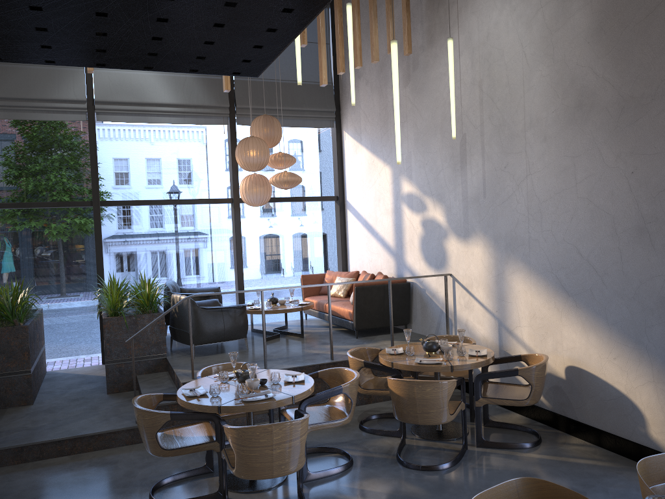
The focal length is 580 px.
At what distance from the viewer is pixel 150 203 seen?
8712 millimetres

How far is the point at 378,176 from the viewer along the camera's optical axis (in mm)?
8614

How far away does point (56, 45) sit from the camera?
0.99 metres

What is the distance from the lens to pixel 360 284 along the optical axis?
7.54m

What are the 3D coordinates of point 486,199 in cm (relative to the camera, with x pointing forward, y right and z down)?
(628, 167, -55)

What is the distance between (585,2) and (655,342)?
2.86 metres

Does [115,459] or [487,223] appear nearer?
[115,459]

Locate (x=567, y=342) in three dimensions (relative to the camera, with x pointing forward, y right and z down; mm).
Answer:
(5294, 2158, 857)

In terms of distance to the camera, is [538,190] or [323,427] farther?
[538,190]

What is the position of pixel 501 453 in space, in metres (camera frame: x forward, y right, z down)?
(4.93, 1.44, 1.75)

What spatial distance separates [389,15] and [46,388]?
6.27 metres

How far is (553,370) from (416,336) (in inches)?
91.0

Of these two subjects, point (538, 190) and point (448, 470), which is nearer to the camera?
point (448, 470)

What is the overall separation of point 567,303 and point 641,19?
242 centimetres

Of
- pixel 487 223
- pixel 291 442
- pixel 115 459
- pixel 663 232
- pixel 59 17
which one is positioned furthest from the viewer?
pixel 487 223

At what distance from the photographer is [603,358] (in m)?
4.92

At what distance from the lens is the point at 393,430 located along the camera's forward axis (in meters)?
5.63

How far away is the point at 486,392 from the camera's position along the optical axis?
5.28 m

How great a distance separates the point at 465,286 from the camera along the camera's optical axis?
22.0ft

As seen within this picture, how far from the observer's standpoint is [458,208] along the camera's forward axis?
266 inches

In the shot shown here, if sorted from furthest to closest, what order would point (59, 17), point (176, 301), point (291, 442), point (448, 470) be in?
point (176, 301)
point (448, 470)
point (291, 442)
point (59, 17)

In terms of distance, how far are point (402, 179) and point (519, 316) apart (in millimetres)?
2807

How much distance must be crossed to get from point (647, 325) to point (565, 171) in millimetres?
1517
